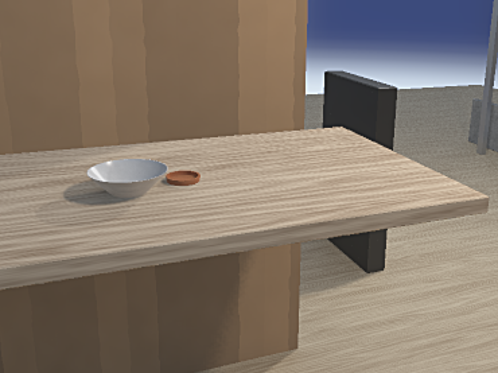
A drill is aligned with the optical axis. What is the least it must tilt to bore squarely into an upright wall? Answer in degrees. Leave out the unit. 19
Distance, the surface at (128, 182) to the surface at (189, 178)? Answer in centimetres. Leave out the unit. 15.0
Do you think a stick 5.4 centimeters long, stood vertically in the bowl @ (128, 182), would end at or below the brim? no
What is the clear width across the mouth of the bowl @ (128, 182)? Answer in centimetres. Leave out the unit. 12.3
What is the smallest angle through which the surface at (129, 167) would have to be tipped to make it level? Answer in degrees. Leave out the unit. 48
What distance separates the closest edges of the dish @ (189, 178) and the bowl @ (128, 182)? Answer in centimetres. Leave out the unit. 2.3
